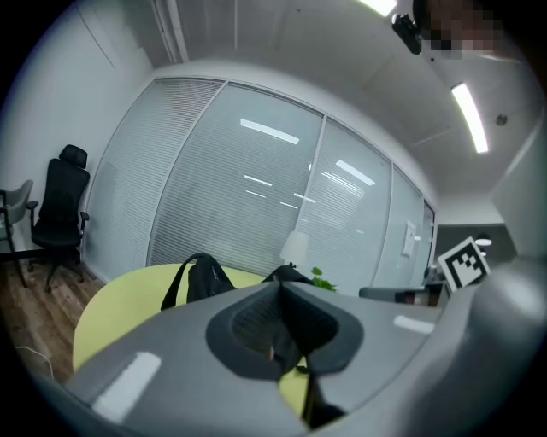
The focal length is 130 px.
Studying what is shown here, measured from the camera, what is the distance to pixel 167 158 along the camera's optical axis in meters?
0.821

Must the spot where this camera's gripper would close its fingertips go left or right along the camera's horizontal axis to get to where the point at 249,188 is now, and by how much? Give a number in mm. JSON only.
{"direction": "left", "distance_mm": 207}

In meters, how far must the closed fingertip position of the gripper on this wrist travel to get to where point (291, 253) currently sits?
0.622

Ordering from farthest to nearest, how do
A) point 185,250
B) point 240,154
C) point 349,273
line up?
point 349,273 > point 240,154 > point 185,250

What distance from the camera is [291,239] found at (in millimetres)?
743

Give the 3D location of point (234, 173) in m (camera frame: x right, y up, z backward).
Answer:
(-0.312, 0.343, -0.935)

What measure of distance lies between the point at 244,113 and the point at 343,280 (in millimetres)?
1818

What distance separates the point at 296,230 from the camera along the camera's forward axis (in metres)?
1.001

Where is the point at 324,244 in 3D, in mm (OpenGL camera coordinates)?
(421, -228, -1060)

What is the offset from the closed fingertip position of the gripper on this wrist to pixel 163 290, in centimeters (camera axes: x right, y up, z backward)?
(-45.2, -23.5, -26.7)

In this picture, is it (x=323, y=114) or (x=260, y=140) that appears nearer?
(x=260, y=140)

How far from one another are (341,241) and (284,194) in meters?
0.676

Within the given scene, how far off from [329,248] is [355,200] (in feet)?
1.822

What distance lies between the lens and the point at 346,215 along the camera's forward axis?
112.3cm

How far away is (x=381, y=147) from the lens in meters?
1.324

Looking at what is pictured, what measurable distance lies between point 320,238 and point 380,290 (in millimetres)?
955

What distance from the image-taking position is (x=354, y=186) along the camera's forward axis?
1.162 meters

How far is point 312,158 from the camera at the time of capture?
42.34 inches

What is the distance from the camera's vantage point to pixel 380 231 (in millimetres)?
1228

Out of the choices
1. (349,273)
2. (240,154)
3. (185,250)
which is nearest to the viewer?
(185,250)

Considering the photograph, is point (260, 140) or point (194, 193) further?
point (260, 140)

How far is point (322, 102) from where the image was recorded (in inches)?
45.19

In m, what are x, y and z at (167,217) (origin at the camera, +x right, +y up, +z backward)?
(-0.814, 0.007, -0.813)

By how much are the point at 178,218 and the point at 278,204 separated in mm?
773

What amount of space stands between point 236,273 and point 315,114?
5.472 ft

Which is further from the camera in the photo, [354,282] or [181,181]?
[354,282]

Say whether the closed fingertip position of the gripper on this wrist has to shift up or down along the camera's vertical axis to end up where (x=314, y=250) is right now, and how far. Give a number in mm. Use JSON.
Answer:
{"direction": "down", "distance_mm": 218}
